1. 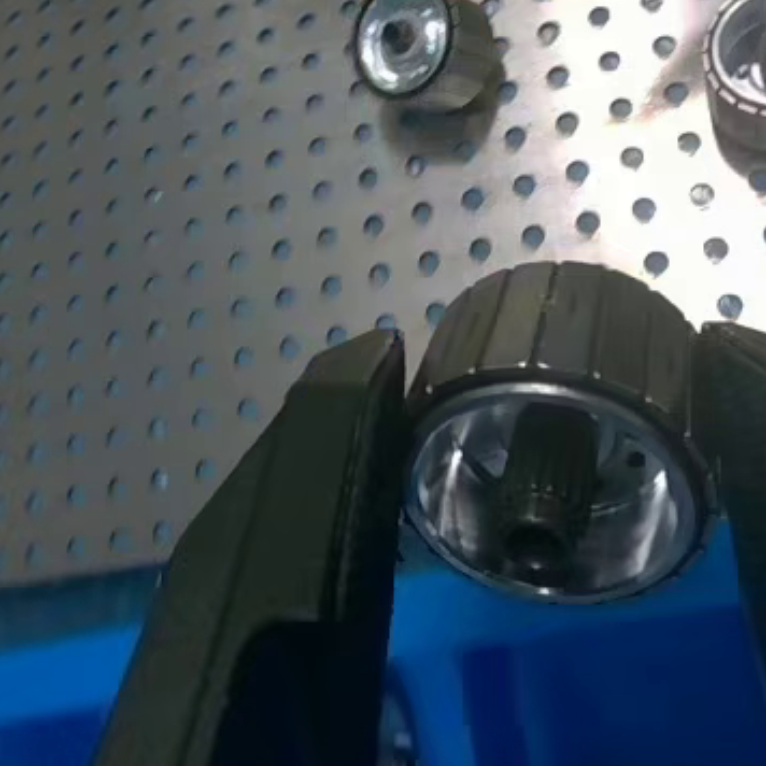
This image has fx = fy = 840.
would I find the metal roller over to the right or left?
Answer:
right
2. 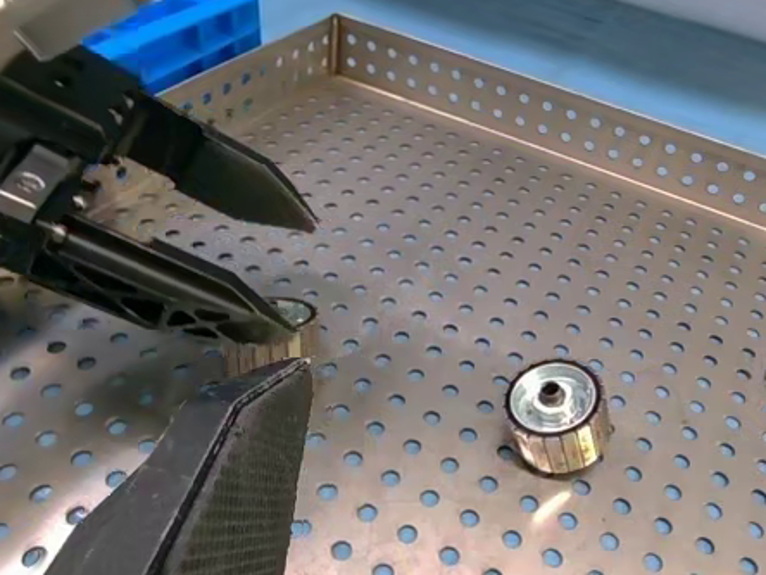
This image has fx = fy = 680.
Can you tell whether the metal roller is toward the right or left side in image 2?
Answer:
right
